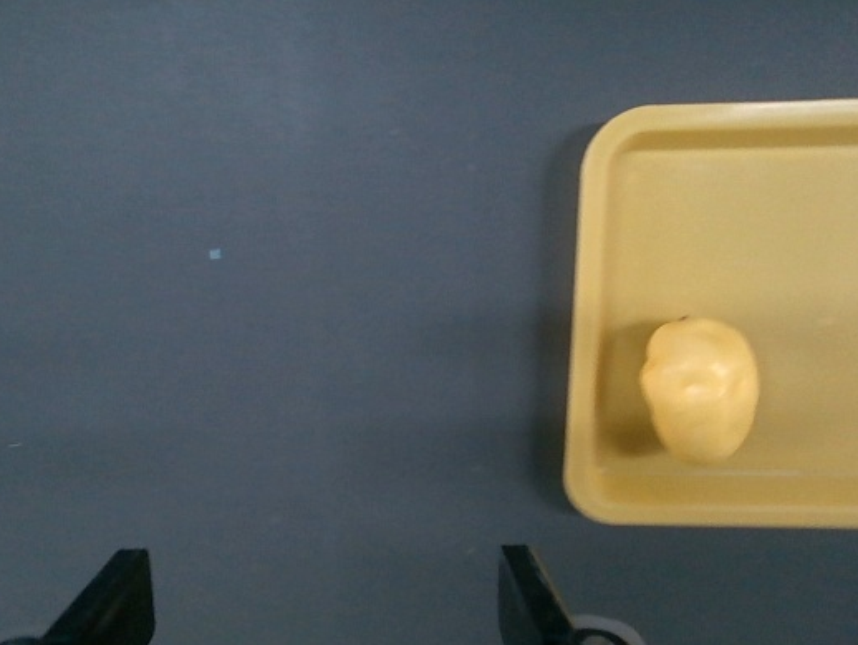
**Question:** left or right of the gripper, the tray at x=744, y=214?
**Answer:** right

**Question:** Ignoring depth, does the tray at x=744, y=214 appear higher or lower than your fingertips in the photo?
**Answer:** higher

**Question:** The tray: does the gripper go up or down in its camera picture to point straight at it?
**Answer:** up

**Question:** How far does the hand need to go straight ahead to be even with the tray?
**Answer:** 24.6 cm

